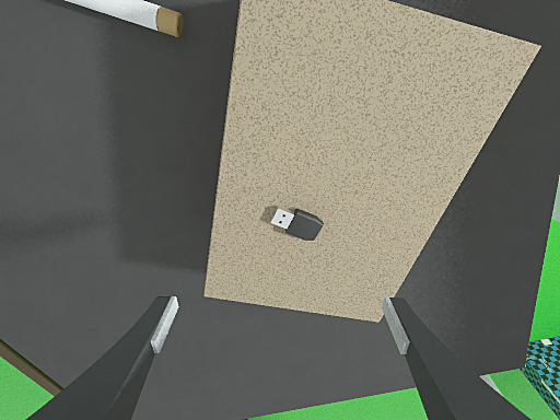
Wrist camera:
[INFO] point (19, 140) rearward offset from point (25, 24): 4.0 centimeters
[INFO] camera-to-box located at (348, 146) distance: 16.2 centimeters
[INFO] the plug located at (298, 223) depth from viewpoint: 17.9 centimeters
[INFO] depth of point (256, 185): 17.3 centimeters
